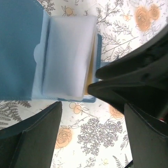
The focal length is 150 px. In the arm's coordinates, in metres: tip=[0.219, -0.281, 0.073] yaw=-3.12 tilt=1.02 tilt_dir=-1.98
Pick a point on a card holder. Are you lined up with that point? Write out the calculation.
Card holder: at (10, 52)
Where the gripper would land if lowered straight down: (66, 100)
Offset right in the picture: about -0.072 m
Offset up in the picture: about 0.046 m
Picture right, in the arm's axes = (cos(yaw), sin(yaw)) = (cos(-3.12), sin(-3.12)) = (-1.000, -0.022)
Picture up, in the arm's axes = (-sin(yaw), cos(yaw)) = (0.022, -1.000)
Move = offset right * picture right + offset up * picture up = -0.072 * (-1.000, -0.022) + 0.046 * (0.022, -1.000) = (0.073, -0.044) m
New position = tip + move = (0.219, -0.281) + (0.073, -0.044) = (0.292, -0.325) m
Distance to move = sqrt(0.073^2 + (-0.044)^2) = 0.085 m
Lined up (within 0.02 m)? 0.085 >= 0.02, so no
